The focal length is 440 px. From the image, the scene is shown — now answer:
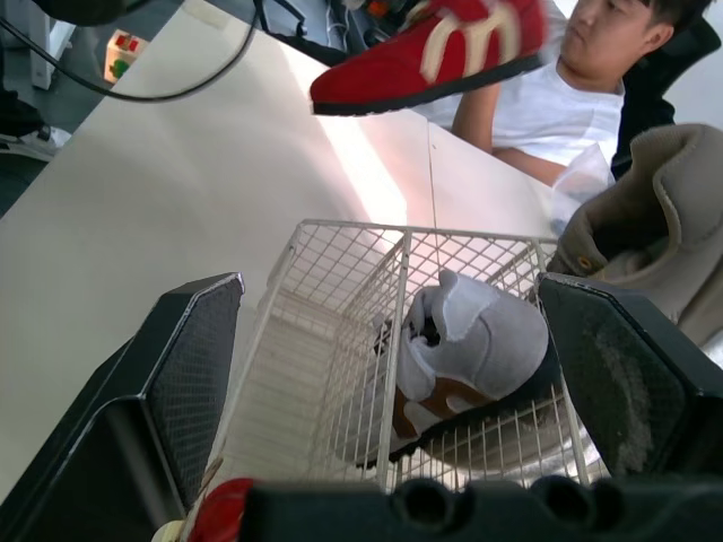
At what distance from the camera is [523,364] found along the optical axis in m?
0.195

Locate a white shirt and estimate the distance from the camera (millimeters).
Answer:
(566,101), 888 millimeters

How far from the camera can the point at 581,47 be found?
32.37 inches

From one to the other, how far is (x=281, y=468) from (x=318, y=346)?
103 mm

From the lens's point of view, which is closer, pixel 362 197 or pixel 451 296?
pixel 451 296

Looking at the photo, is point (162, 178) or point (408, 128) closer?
point (162, 178)

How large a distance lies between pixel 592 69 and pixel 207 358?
1001mm

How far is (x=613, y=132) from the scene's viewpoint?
34.33 inches

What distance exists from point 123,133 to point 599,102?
892 millimetres

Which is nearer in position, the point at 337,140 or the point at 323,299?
the point at 323,299

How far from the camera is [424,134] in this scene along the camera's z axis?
67.3 cm

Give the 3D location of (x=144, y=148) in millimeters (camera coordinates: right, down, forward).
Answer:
(-200, -110, 400)

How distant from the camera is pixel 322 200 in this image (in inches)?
18.65

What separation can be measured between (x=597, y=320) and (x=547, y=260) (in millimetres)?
211

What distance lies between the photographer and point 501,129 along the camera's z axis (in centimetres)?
88.2

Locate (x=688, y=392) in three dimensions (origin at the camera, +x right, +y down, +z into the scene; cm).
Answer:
(4.4, 1.7, 5.7)

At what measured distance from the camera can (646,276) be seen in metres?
0.183

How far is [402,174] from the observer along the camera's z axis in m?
0.579
